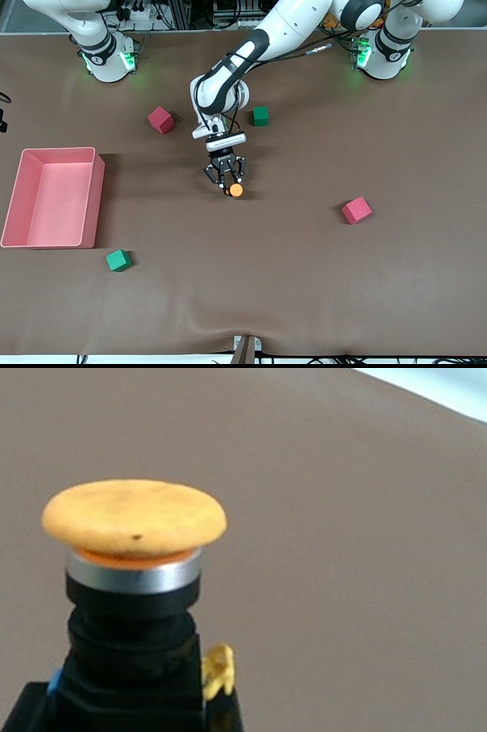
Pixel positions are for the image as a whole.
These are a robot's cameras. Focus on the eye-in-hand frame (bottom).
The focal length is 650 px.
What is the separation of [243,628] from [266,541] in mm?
66

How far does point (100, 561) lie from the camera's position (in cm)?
13.2

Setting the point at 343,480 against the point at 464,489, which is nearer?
the point at 343,480

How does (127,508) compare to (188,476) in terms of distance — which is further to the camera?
(188,476)

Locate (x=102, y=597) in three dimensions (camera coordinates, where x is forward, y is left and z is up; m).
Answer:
(0.133, 0.030, -0.010)

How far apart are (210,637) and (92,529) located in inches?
5.86

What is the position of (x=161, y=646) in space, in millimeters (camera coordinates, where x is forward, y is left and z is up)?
(140, 18, -21)

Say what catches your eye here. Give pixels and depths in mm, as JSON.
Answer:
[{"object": "orange cap", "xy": [133, 518], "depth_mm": 130}]

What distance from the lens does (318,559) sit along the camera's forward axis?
0.335 meters

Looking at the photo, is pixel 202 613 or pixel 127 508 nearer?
pixel 127 508

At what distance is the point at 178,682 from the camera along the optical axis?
142mm

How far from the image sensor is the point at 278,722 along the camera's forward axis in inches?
9.74

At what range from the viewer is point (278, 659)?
0.894 feet

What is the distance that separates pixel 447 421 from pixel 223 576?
31.5 centimetres

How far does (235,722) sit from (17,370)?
12.97 inches

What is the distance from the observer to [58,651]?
0.240 metres

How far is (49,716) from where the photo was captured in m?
0.151

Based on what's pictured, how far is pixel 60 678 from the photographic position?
0.473 feet
